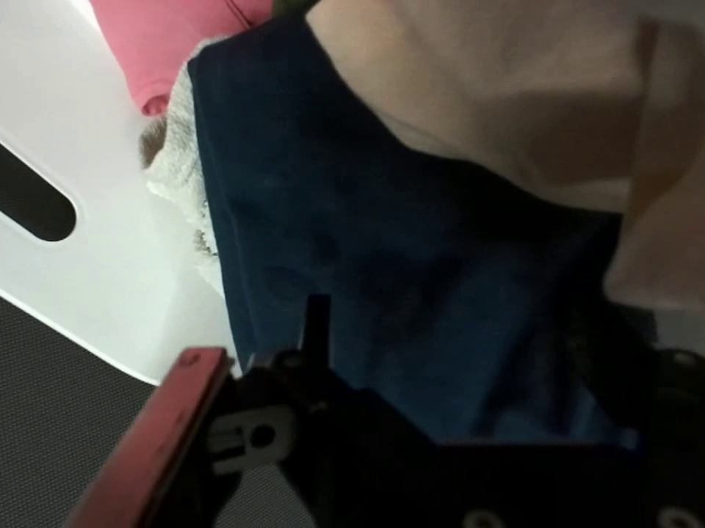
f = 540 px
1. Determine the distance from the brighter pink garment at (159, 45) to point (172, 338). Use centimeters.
My estimate is 18.3 cm.
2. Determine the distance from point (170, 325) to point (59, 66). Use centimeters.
My estimate is 16.8 cm.
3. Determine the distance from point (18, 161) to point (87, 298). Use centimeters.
My estimate is 8.4 cm.
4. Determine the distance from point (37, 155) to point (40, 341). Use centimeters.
My estimate is 13.4 cm.
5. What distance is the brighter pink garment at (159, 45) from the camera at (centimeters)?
28.0 cm, roughly.
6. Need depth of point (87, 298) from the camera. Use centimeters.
Looks like 32.3 cm.
